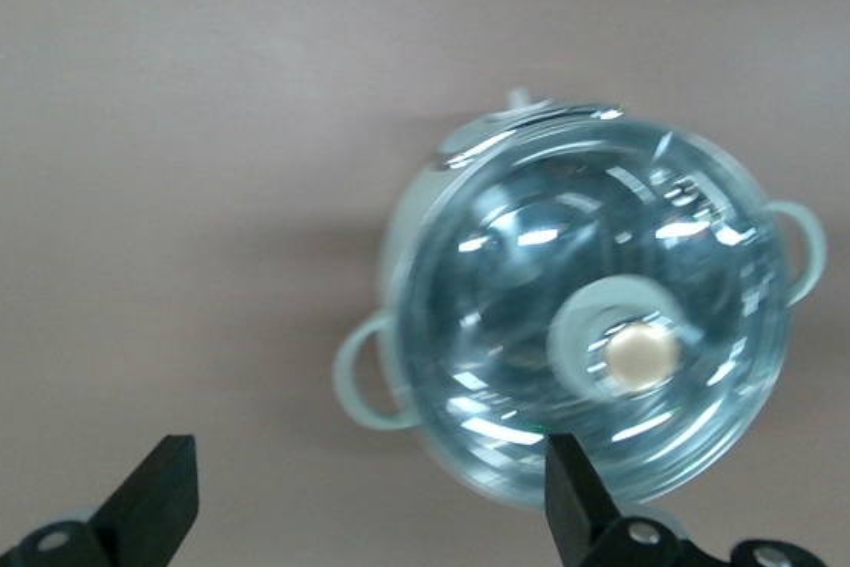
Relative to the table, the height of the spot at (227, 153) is 0.0 cm.
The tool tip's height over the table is 30.2 cm.
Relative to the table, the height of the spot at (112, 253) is 0.0 cm.
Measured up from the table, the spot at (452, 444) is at 12.5 cm.
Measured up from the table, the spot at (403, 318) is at 12.8 cm.
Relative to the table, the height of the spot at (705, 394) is 11.9 cm.
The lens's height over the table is 45.6 cm.
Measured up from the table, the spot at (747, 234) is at 12.4 cm.
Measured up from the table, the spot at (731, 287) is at 11.9 cm.
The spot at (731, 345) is 11.9 cm above the table.
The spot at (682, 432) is 12.3 cm above the table.
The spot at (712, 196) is 12.0 cm above the table.
